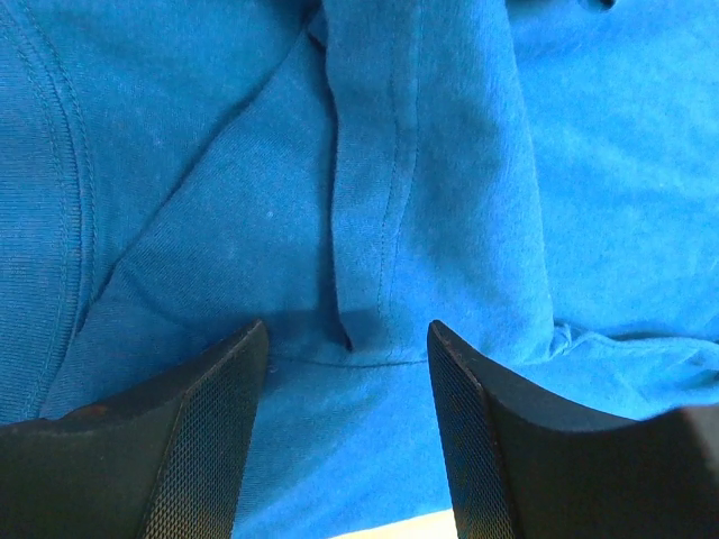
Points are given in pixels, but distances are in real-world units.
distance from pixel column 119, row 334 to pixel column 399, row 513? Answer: Pixel column 119, row 334 and pixel column 399, row 513 sit about 0.15 m from each other.
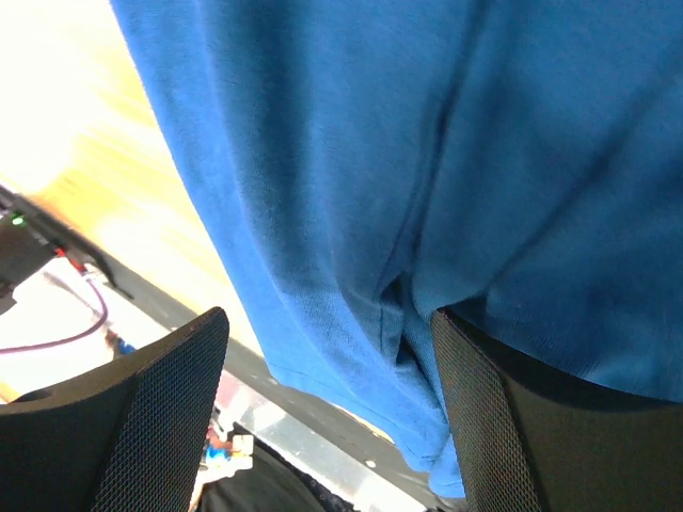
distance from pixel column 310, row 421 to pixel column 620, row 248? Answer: Pixel column 310, row 421 and pixel column 620, row 248 sit about 0.38 m from each other.
